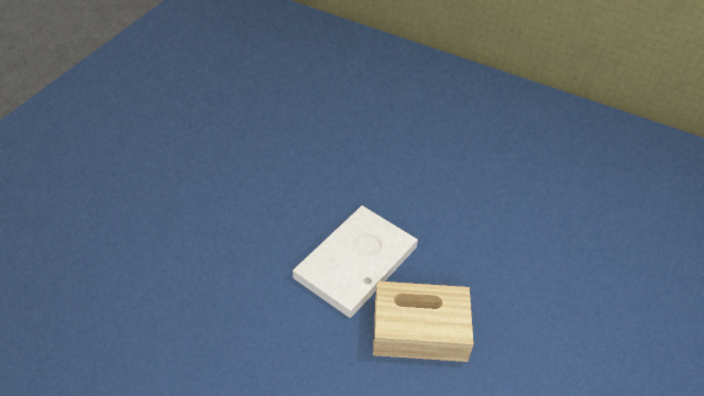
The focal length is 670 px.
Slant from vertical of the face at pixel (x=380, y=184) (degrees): 90
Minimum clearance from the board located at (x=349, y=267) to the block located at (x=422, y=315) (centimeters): 0.7
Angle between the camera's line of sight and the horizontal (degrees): 48
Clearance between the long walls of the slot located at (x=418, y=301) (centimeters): 1.9
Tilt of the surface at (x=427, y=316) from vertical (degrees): 90
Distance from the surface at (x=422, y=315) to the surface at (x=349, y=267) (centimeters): 12.0
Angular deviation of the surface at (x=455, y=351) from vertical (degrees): 0
